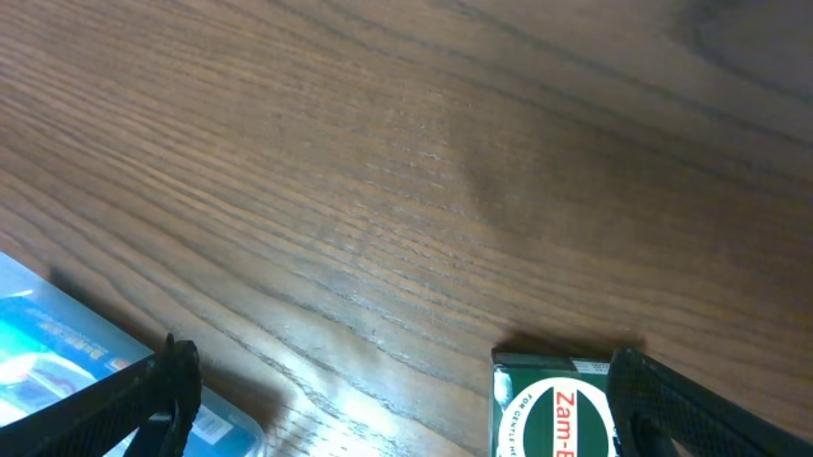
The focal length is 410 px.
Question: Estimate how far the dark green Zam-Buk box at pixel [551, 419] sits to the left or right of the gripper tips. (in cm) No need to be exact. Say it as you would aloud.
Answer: Seven centimetres to the right.

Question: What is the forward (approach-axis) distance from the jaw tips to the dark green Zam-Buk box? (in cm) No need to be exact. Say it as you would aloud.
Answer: Six centimetres.

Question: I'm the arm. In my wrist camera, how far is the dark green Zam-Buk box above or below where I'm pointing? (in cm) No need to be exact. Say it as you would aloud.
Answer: Eight centimetres down.

